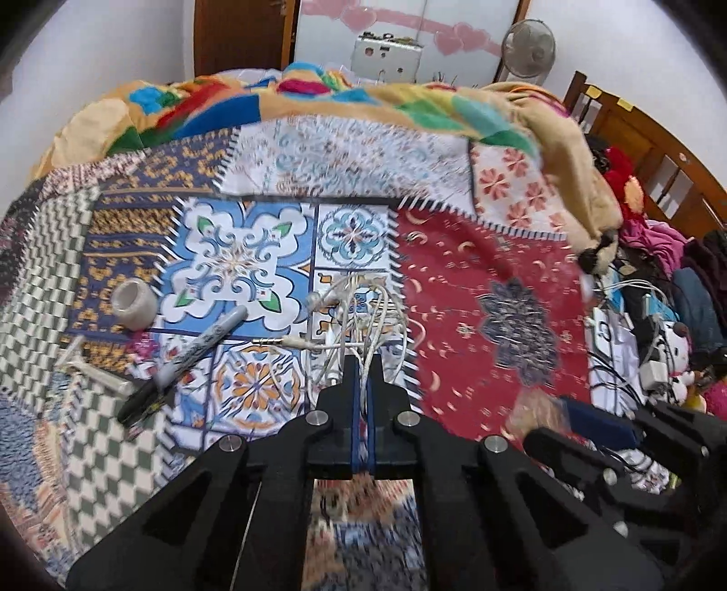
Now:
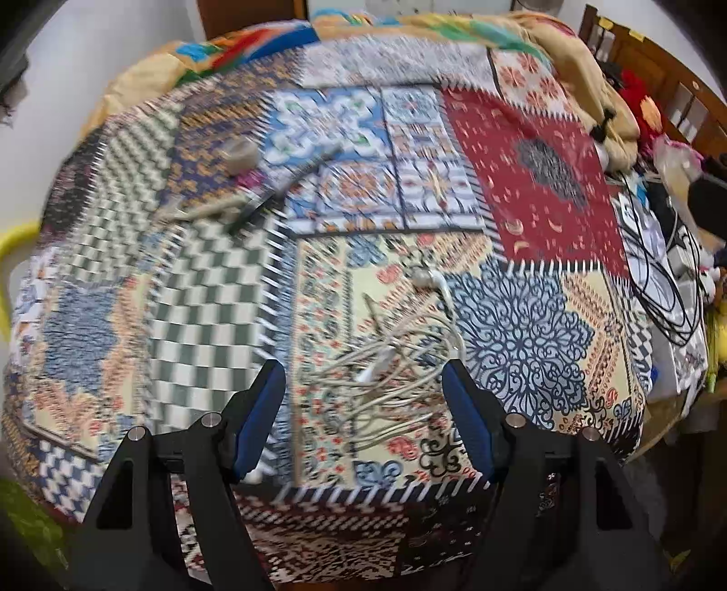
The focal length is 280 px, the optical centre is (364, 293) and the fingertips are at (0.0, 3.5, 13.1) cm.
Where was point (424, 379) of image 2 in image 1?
out of view
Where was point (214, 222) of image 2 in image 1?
[107, 394]
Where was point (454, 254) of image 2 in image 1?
[364, 499]
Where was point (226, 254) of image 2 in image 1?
[119, 446]
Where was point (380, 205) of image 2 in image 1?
[279, 424]
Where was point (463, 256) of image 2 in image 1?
[374, 501]
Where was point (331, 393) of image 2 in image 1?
out of view
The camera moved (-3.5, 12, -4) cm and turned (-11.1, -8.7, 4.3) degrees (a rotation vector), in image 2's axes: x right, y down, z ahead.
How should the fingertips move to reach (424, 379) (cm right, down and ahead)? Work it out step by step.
Same point in image 1: out of view, so can't triangulate
Depth by eye ≈ 15.4 cm
Right of the camera ≈ 3.5 cm
Down from the camera ≈ 5.0 cm
From the fingertips = (right, down, depth) - fingertips = (3.5, 5.0, 15.4) - (0.0, 3.5, 13.1) = (3.5, 1.5, 2.3) cm
Is that point where the fingertips would close? no
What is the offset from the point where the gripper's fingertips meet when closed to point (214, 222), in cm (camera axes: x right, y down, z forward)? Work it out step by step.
Same point in image 1: (107, 394)
Lens distortion: too large to triangulate
Depth by eye ≈ 20.8 cm
Right of the camera ≈ -12.8 cm
Down from the camera ≈ -6.0 cm
From the fingertips = (right, down, depth) - fingertips = (-12.8, -6.0, 20.8) - (0.0, 3.5, 13.1) = (-12.8, -9.5, 7.7) cm
Is that point where the fingertips would close? no
